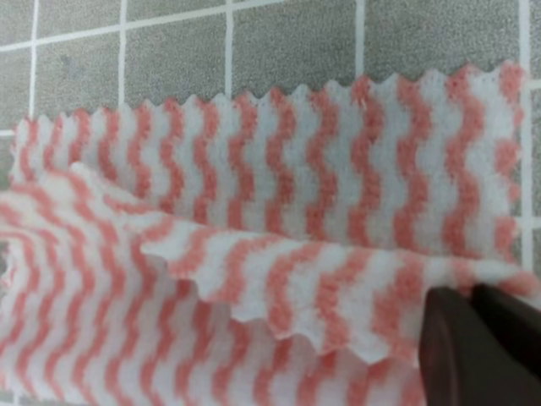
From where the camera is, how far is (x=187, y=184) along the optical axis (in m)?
0.184

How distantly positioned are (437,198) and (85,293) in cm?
12.5

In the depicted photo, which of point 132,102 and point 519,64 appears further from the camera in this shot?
point 132,102

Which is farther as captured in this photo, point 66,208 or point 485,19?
point 66,208

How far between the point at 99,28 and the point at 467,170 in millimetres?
150

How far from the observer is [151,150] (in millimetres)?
191

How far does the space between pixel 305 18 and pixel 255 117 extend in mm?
37

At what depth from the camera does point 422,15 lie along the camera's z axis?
158mm

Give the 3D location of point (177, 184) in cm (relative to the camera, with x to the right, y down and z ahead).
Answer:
(-3.0, -1.2, 18.6)

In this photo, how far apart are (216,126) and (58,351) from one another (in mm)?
98

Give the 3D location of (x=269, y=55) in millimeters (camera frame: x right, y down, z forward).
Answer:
(3, -56, 177)

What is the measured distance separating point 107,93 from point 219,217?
72 mm

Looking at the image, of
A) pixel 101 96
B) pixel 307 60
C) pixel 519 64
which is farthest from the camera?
pixel 101 96

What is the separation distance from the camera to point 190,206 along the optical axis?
183 millimetres

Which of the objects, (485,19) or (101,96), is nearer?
(485,19)

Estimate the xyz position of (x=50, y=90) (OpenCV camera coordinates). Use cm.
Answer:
(-8.7, -5.3, 21.5)

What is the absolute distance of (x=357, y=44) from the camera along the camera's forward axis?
166 mm

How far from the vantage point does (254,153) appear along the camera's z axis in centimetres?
17.5

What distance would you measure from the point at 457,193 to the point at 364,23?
0.203ft

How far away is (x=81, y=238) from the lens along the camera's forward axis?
18.5 centimetres

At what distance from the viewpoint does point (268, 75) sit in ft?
0.581

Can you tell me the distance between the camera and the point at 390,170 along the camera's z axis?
0.515ft

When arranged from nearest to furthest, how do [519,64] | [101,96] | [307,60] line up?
[519,64]
[307,60]
[101,96]
